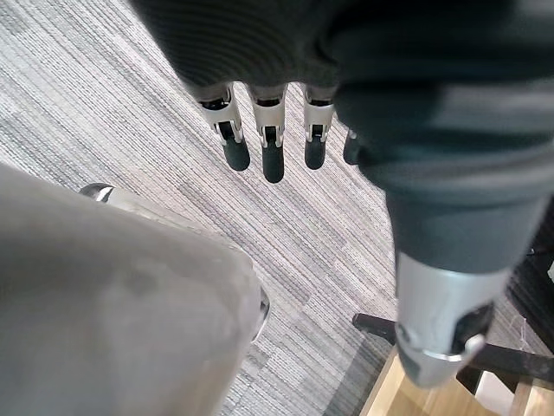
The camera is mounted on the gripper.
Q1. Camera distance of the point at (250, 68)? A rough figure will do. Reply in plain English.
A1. It's 7 cm away.

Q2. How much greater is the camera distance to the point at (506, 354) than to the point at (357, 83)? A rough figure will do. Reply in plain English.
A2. The point at (506, 354) is farther by 21 cm.

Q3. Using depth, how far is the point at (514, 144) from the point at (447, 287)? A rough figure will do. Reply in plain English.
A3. The distance is about 3 cm.

